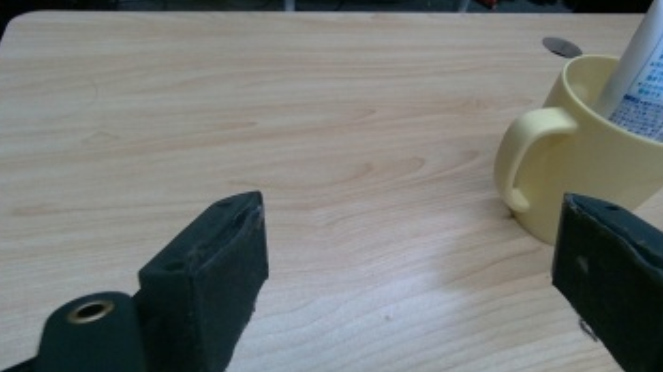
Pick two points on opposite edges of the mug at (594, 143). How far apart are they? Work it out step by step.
Physical size ~ 8.3 cm
Edges: (550, 92), (644, 200)
Size in the image = sqrt((644 - 550)**2 + (200 - 92)**2) = 143 px
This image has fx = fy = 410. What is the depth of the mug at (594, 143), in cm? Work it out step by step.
Distance = focal length * physical size / size in the image = 410 * 8.3 / 143 = 23.8 cm
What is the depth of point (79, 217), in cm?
23.3
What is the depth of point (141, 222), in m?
0.237
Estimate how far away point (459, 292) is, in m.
0.242
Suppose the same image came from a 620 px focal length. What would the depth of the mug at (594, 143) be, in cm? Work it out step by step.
Distance = focal length * physical size / size in the image = 620 * 8.3 / 143 = 36.0 cm
